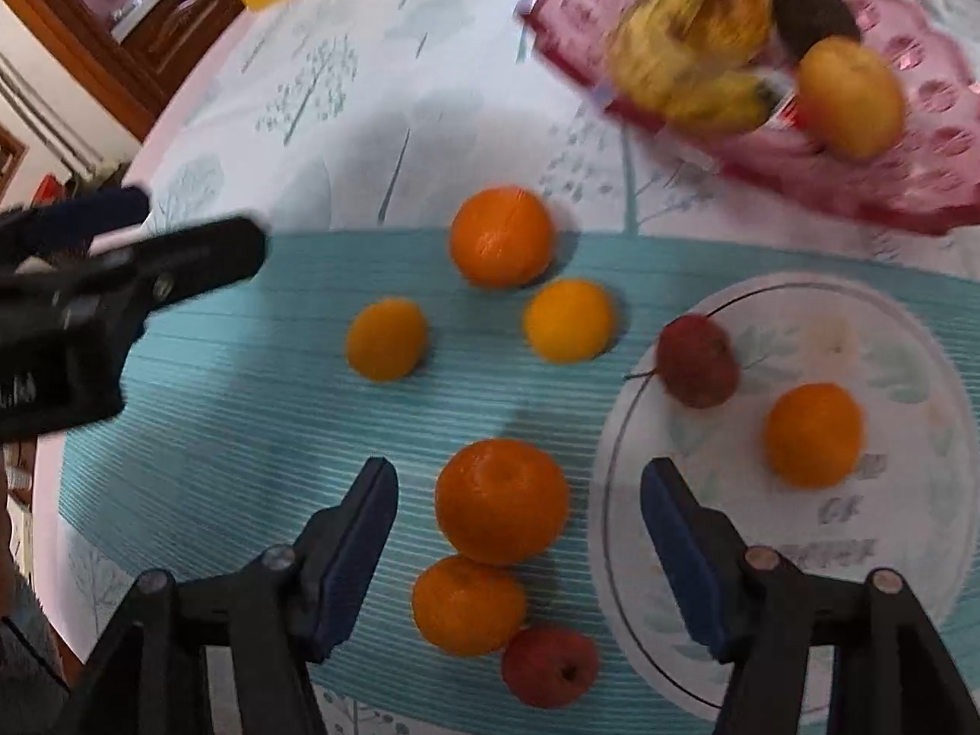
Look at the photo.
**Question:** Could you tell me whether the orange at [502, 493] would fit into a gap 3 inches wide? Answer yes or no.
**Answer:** Yes

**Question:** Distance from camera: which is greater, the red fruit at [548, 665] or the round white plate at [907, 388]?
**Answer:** The round white plate

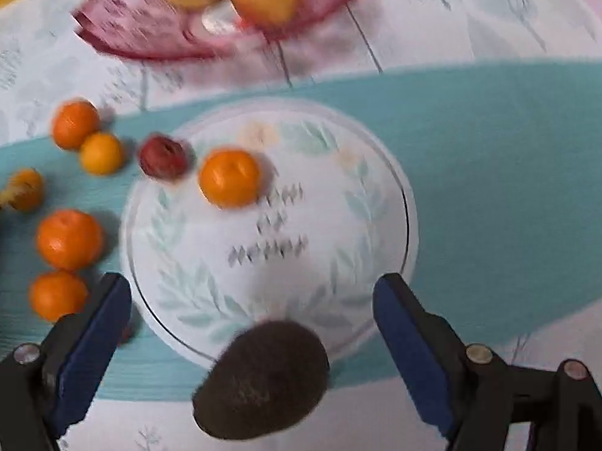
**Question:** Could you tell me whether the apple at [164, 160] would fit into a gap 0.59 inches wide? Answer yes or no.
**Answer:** No

